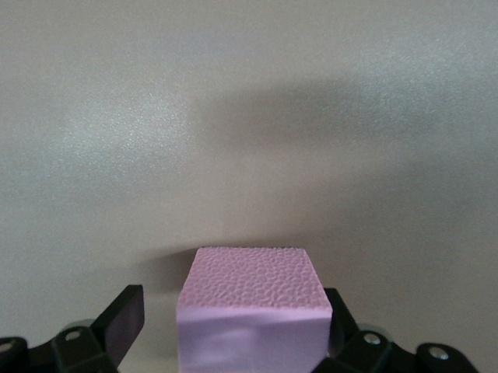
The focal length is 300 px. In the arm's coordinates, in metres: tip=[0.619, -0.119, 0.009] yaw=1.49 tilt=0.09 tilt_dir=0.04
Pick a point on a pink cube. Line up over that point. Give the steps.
Pink cube: at (253, 307)
Spot straight below the gripper: (232, 303)
Gap right in the picture ≈ 0.011 m
Gap up in the picture ≈ 0.025 m
Picture right, in the arm's axes = (cos(yaw), sin(yaw)) = (cos(1.49), sin(1.49)) = (0.081, 0.997)
Picture up, in the arm's axes = (-sin(yaw), cos(yaw)) = (-0.997, 0.081)
Move = gap right × picture right + gap up × picture up = 0.011 × (0.081, 0.997) + 0.025 × (-0.997, 0.081) = (-0.024, 0.013) m
Goal = tip + move = (0.619, -0.119) + (-0.024, 0.013) = (0.595, -0.106) m
Distance to move = √((-0.024)² + 0.013²) = 0.027 m
Lined up before the move (within 0.02 m)? 0.027 ≥ 0.02, so no
